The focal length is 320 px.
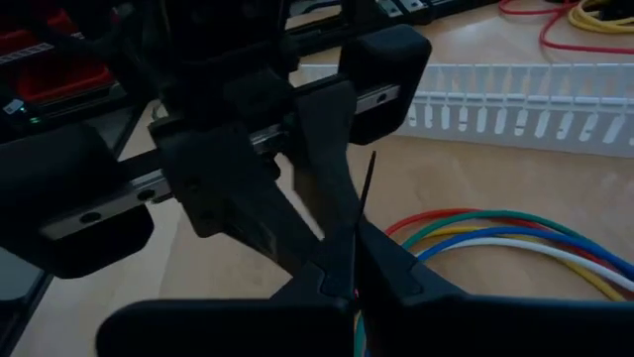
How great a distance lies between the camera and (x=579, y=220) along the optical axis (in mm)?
210

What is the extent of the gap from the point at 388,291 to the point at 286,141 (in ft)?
0.34

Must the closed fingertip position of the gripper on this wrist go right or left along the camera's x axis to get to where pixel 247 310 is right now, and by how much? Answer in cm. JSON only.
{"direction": "left", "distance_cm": 1.9}

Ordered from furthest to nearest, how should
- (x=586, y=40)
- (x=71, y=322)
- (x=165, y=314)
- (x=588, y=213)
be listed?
(x=586, y=40) > (x=71, y=322) > (x=588, y=213) > (x=165, y=314)

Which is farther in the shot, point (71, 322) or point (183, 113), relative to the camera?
point (71, 322)

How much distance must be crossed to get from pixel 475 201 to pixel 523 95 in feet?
0.28

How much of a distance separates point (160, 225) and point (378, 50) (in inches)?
10.42

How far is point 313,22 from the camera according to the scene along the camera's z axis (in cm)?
51.2

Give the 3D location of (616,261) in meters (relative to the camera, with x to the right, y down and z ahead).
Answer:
(0.171, 0.048, 0.183)

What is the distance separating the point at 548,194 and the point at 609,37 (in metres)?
0.24

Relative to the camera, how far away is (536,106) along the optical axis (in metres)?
0.23

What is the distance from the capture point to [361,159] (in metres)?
0.30

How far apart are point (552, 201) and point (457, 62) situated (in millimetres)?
214

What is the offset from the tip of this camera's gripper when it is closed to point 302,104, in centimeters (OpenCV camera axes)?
(-1.9, -5.1, 3.2)

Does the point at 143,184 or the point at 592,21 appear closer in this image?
the point at 143,184

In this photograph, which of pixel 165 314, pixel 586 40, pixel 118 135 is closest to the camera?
pixel 165 314

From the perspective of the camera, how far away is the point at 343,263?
0.07m

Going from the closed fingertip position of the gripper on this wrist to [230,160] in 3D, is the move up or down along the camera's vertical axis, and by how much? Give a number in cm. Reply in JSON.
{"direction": "up", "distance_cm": 2.6}

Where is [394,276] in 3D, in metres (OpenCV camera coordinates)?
(0.015, 0.020, 0.066)

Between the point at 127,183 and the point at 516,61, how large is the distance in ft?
1.27

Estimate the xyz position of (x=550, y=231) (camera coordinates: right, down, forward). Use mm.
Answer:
(150, 35, 207)

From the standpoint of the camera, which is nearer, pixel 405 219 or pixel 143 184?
pixel 143 184

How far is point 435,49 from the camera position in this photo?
40.8 centimetres

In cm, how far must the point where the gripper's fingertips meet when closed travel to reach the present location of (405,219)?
14.3

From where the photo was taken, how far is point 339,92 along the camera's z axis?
0.15m

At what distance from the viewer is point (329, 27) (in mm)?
495

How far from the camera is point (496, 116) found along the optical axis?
0.828ft
